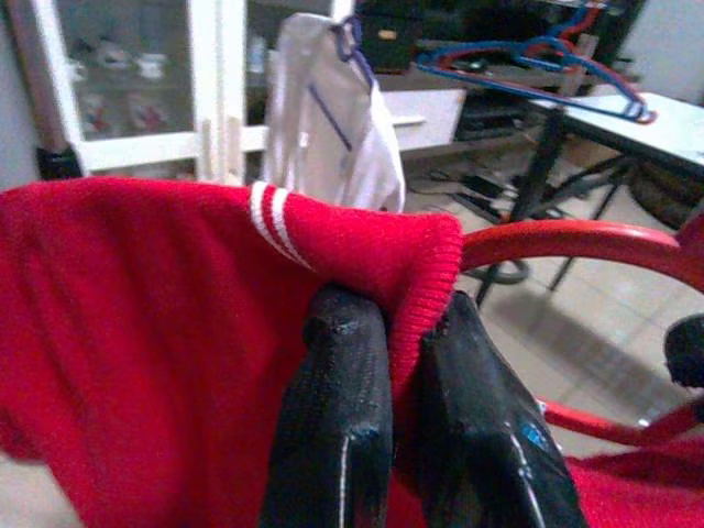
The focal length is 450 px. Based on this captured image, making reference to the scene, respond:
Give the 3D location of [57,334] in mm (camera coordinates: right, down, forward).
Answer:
(-90, 21, 131)

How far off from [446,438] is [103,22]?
3.449 feet

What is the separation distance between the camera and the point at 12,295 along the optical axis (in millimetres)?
126

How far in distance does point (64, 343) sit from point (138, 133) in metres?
0.986

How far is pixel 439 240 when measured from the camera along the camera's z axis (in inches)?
2.80

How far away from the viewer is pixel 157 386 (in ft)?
0.448

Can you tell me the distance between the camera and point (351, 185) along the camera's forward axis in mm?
506

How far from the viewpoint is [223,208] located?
94 mm

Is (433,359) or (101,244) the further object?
(101,244)

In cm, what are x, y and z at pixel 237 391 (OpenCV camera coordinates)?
(-3.2, 3.4, 11.7)

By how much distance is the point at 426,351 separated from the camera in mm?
68

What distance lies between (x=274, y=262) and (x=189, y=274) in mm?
26

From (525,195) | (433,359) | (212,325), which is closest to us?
(433,359)

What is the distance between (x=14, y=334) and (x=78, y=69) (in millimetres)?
945

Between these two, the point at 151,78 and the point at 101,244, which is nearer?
the point at 101,244

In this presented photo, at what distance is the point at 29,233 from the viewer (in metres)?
0.115

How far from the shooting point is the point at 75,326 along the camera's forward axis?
5.07 inches

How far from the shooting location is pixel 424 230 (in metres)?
0.073

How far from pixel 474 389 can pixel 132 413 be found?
0.126 metres

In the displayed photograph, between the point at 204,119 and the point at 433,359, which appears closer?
the point at 433,359

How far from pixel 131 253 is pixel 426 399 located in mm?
86

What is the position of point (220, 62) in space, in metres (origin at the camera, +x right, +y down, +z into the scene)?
(-0.305, -0.448, 0.980)

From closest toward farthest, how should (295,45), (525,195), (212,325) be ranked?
1. (212,325)
2. (295,45)
3. (525,195)
